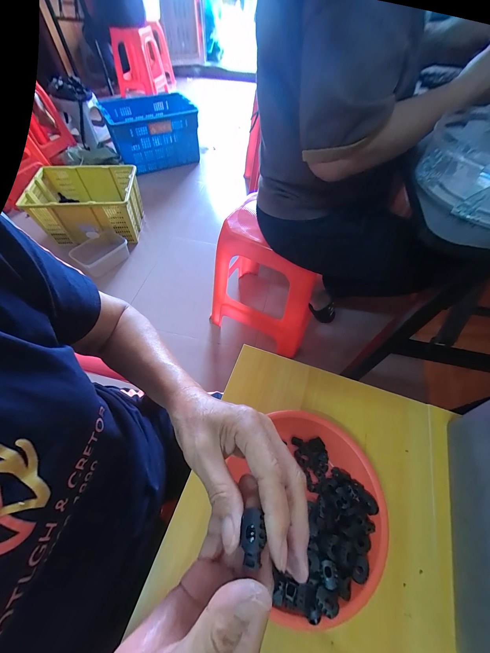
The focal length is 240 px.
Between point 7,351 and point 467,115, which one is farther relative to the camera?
point 467,115

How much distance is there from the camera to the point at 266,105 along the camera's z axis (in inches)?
17.87

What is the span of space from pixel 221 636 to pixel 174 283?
1368mm

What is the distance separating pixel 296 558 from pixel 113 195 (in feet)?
5.530

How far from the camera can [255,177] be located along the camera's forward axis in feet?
5.033

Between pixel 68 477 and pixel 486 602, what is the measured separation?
0.400 m

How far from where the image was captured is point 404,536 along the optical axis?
0.951ft

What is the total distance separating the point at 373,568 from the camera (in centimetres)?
25.5

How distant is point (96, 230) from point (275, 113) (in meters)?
1.131

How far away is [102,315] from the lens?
31.7 cm

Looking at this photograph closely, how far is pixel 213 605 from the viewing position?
0.134 m

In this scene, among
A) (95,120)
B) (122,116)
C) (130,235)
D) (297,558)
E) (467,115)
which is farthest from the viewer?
(95,120)

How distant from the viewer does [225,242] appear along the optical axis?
2.471ft

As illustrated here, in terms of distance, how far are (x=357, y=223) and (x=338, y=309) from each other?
2.140 feet

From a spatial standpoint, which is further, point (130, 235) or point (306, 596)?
point (130, 235)

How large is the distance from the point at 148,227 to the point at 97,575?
1463mm

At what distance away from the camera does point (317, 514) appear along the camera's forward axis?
28.9 centimetres

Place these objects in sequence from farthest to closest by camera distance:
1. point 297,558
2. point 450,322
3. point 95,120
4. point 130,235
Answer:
point 95,120 → point 130,235 → point 450,322 → point 297,558

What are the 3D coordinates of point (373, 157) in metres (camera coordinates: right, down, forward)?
(0.183, -0.241, 0.348)

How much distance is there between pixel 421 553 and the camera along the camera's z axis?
281 mm

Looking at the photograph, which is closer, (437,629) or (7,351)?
(7,351)

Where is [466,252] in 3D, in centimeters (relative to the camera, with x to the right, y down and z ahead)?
(25.4, -8.5, 28.0)

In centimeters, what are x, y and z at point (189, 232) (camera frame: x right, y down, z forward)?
(-31.5, -53.4, 138.2)
